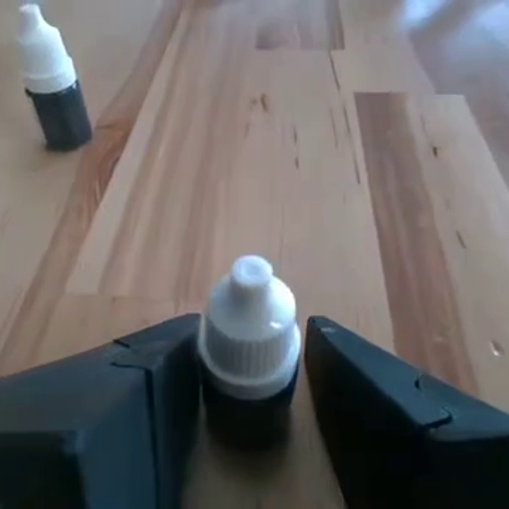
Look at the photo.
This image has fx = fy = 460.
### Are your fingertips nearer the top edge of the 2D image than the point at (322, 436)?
Yes.

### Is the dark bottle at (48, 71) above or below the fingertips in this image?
Above.

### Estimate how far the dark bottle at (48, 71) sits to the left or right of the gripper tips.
Left by 2.5 inches.

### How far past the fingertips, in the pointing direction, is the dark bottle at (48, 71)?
2.4 inches.

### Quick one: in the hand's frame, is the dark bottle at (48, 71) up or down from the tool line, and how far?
Up by 2.4 inches.

